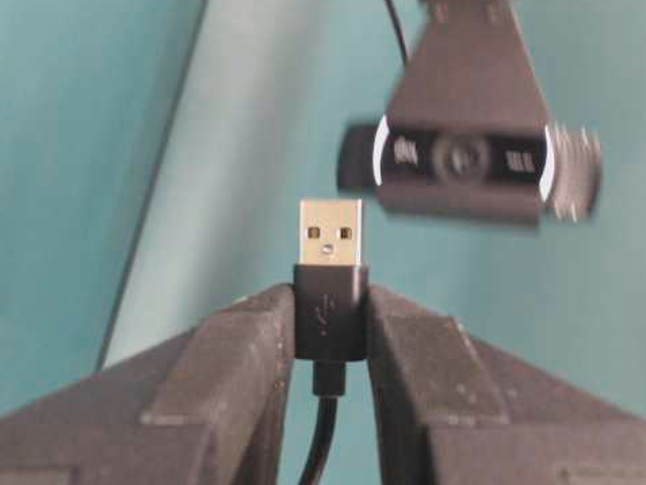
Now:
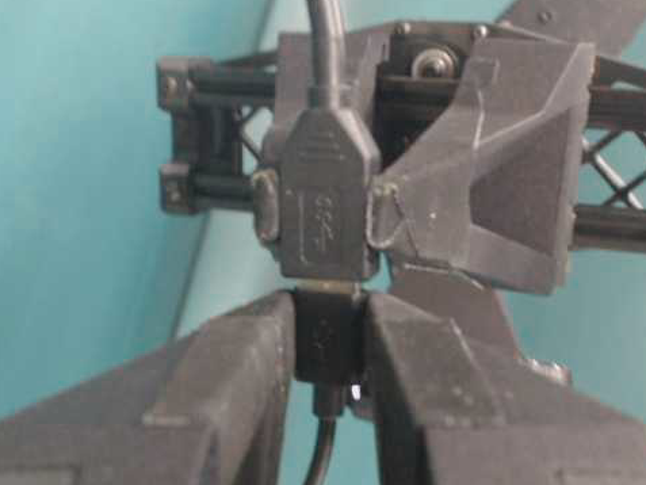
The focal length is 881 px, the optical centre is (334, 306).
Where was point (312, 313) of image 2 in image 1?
moved
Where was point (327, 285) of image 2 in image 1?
moved
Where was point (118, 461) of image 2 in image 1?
on the gripper
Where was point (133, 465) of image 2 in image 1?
on the gripper
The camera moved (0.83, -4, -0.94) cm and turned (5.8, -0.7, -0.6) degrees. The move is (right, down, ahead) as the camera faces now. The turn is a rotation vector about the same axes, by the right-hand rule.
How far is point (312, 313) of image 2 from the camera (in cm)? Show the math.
Match in image 1: it moved, so can't triangulate
Depth ≈ 15.7 cm
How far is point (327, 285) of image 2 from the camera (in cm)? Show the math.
Match in image 1: it moved, so can't triangulate
Depth ≈ 15.6 cm
